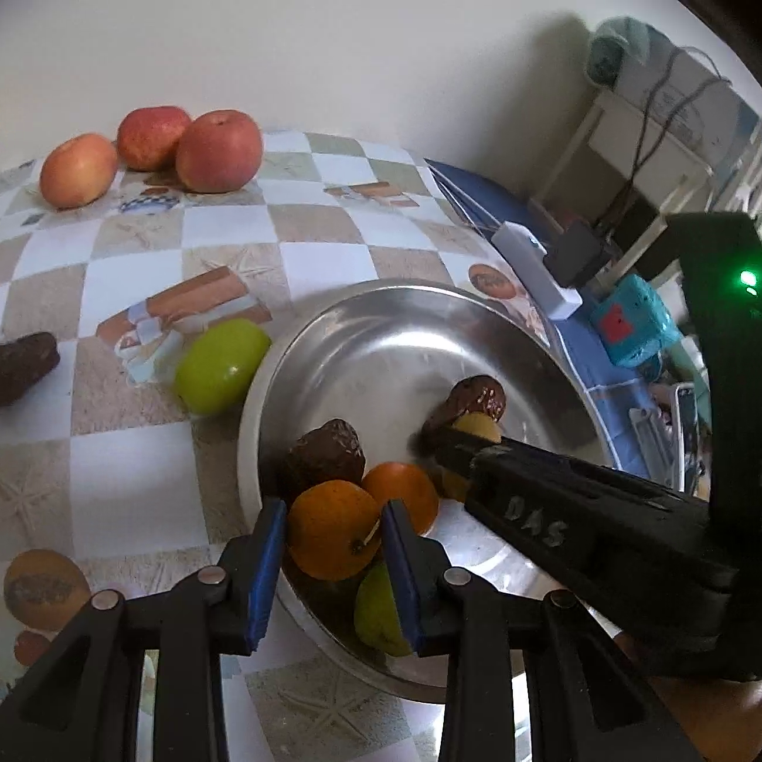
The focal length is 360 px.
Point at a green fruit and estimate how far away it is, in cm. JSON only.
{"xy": [221, 366], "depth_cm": 14.9}
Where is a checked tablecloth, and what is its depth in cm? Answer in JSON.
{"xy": [88, 469], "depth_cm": 14.4}
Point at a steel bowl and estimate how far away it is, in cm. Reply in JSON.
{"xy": [382, 316], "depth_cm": 20.5}
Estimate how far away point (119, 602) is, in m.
0.062
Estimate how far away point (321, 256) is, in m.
0.232
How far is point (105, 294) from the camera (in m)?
0.182
